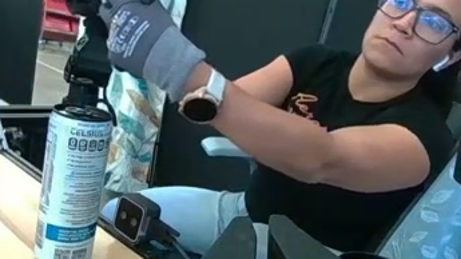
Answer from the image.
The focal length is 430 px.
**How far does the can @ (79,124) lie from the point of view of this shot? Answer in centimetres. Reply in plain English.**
The camera sees the can @ (79,124) at a depth of 39.2 cm.

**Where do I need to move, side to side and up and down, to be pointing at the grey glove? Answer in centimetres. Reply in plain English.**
The horizontal and vertical correction to target the grey glove is 7.6 cm left and 1.6 cm up.

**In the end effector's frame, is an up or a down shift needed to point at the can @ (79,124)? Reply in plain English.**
To aim directly at the can @ (79,124), the end effector must shift, in its own frame, down.

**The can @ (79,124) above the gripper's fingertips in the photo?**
Yes.

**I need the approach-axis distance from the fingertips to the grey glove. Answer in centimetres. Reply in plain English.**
Moving straight along its axis, the tool tip reaches the level of the grey glove after 33.0 cm.

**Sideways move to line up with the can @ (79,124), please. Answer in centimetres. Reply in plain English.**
Centering the tool tip on the can @ (79,124) calls for a sideways translation of 13.7 cm left.

